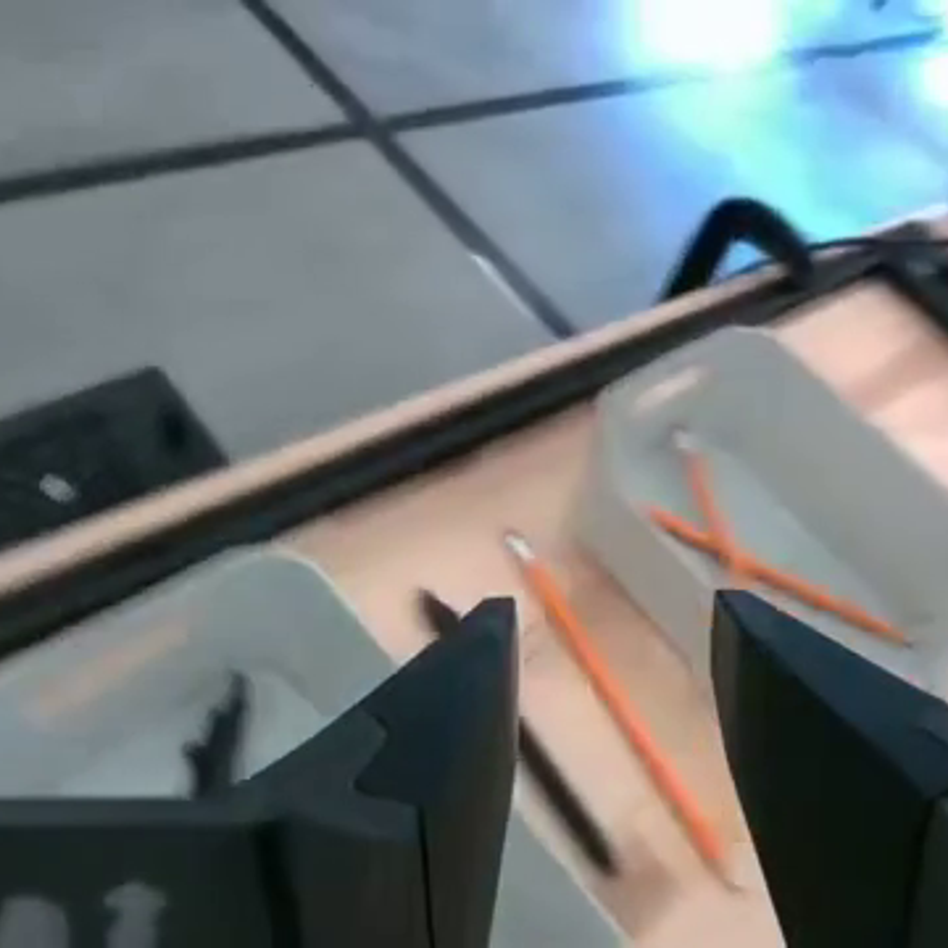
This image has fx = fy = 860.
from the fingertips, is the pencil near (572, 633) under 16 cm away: no
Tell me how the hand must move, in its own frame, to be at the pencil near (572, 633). 0.7 cm right, 14.7 cm down, 25.6 cm forward
